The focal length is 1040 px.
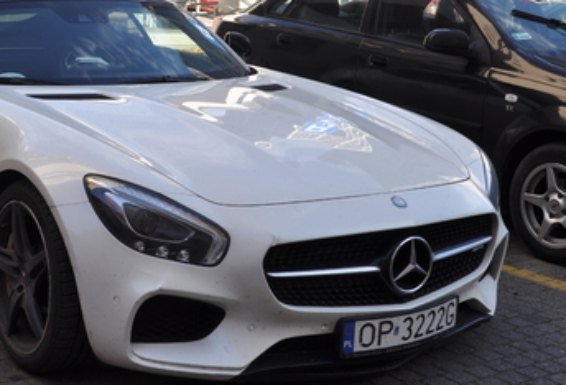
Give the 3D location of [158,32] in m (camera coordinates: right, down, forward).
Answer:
(-0.62, -0.81, 5.17)

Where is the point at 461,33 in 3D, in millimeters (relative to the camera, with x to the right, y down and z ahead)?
(1023, -914, 6025)

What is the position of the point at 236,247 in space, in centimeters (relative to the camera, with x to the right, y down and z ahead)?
(-16, 18, 343)

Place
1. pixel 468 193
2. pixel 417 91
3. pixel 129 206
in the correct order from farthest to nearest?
pixel 417 91, pixel 468 193, pixel 129 206

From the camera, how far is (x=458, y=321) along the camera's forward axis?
162 inches

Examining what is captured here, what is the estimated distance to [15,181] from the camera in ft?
12.8

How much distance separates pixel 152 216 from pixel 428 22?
141 inches

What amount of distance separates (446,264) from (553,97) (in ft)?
6.94

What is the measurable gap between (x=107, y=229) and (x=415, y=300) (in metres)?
1.14

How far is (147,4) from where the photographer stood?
535 cm

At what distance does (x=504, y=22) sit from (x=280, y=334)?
3.36 meters

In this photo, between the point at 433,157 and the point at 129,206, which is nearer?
the point at 129,206

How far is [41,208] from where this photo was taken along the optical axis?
370 centimetres

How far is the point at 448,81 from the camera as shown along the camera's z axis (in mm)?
6309

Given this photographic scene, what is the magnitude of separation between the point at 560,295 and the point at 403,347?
5.85 ft

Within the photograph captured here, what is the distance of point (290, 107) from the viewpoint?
4.58 meters

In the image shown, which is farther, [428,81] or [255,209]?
[428,81]

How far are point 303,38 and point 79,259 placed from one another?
4.04 meters

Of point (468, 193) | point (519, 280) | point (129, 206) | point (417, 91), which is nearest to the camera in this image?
point (129, 206)

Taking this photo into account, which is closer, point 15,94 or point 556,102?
point 15,94

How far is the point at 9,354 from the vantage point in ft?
13.0

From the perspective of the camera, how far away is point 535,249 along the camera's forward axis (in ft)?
19.3

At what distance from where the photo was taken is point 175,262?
135 inches
